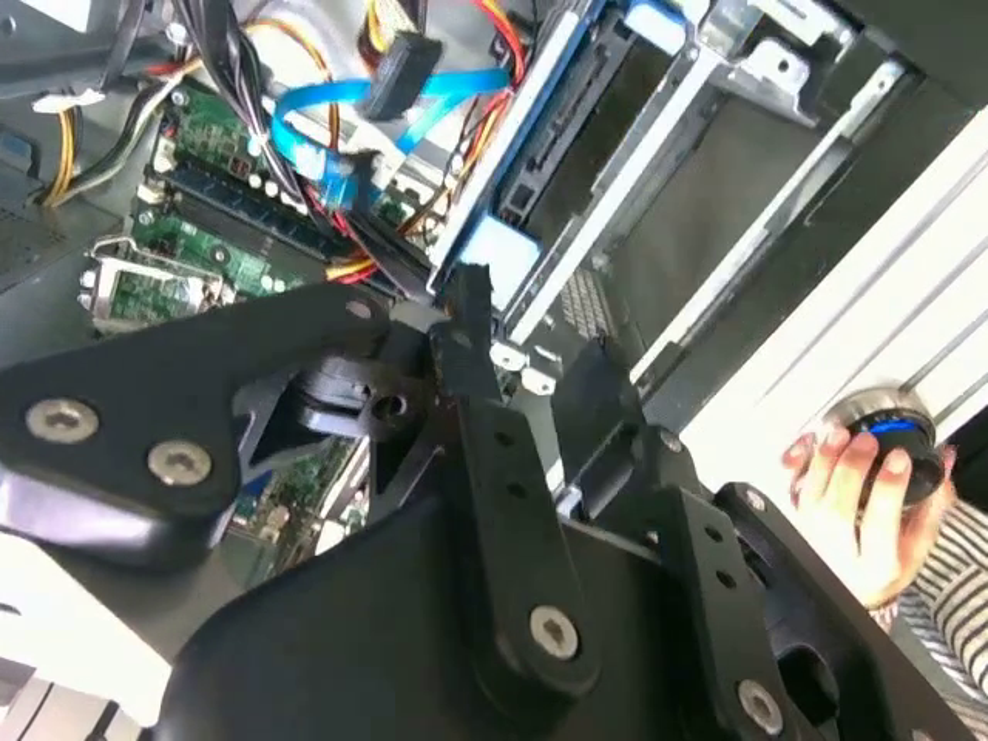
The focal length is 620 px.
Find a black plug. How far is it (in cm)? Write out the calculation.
Location: (406, 70)
Opposite edges: (375, 122), (424, 35)
Span in pixels = sqrt((424 - 375)^2 + (122 - 35)^2) = 100 px
Real span ≈ 2.5 cm
Distance = focal length * real span / span in pixels = 620 * 2.5 / 100 = 15.5 cm
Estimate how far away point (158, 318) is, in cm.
37.5
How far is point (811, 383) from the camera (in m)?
0.408
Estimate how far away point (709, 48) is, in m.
0.168
